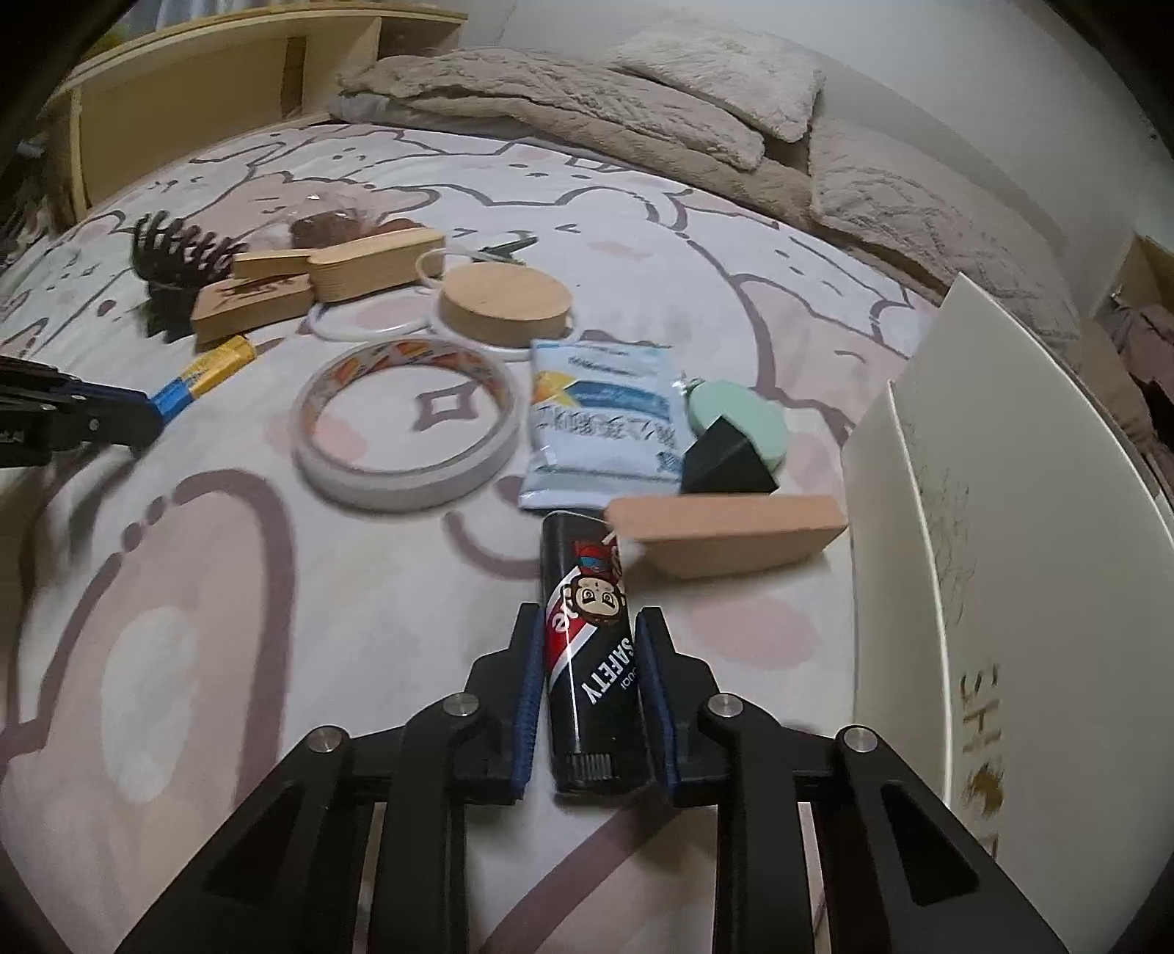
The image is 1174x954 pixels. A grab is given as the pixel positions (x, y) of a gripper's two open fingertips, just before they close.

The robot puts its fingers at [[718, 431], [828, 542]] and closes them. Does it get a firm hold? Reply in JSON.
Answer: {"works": false, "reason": "blocked"}

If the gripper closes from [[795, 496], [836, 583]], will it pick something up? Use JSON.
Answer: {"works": false, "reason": "blocked"}

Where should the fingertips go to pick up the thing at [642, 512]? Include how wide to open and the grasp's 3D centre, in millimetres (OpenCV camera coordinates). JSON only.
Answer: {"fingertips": [[621, 478], [751, 622]], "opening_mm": 63, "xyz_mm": [29, 13, 140]}

